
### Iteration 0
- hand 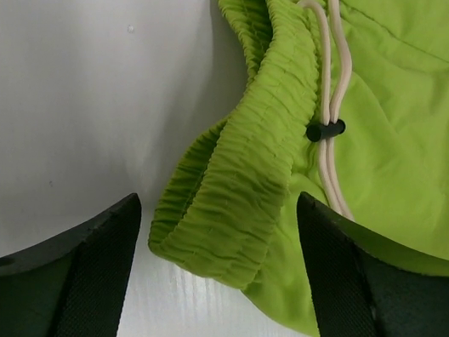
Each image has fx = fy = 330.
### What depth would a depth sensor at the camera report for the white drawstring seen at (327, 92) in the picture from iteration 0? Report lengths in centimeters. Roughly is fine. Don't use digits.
Sixteen centimetres.

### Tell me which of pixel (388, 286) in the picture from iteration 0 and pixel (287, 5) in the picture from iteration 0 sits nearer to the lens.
Pixel (388, 286) in the picture from iteration 0.


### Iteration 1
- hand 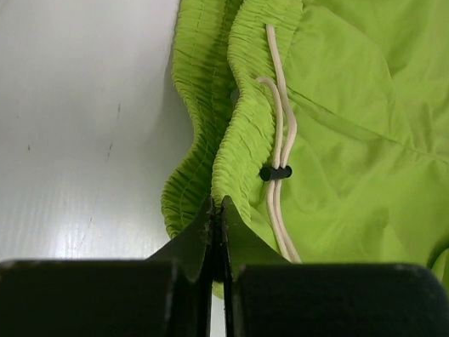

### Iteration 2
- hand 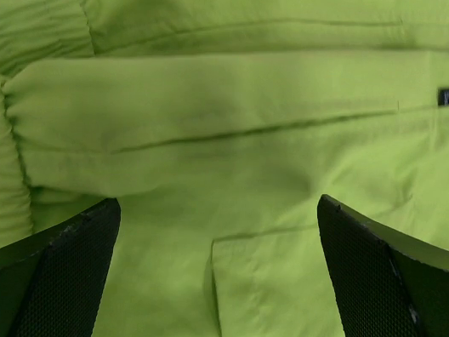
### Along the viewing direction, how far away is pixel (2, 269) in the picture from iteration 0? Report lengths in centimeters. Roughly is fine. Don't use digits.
Seven centimetres.

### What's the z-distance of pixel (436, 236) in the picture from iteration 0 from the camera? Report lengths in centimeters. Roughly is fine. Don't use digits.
Twenty-four centimetres.


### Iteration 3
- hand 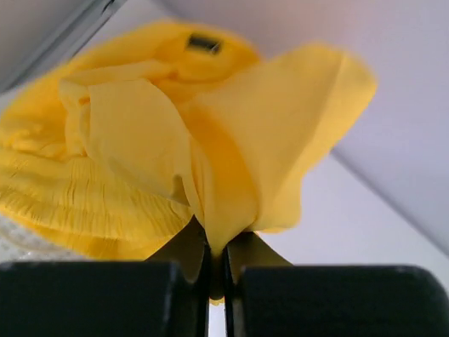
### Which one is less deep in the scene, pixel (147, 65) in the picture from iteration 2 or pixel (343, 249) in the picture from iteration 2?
Pixel (343, 249) in the picture from iteration 2.

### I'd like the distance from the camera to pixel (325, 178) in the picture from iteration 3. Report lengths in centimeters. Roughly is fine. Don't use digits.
Fifty-five centimetres.

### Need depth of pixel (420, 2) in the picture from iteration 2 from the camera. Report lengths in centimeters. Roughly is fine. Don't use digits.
Twenty centimetres.

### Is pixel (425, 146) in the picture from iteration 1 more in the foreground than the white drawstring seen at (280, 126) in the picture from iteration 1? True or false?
False.

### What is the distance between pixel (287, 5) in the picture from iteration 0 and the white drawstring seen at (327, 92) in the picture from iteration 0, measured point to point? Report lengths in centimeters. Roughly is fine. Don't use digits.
Four centimetres.

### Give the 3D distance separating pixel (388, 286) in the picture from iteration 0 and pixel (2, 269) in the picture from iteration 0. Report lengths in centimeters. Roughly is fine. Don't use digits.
Eight centimetres.

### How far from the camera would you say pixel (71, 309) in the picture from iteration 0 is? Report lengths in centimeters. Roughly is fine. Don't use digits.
Eight centimetres.

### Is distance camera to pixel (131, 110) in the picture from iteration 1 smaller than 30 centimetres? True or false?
True.

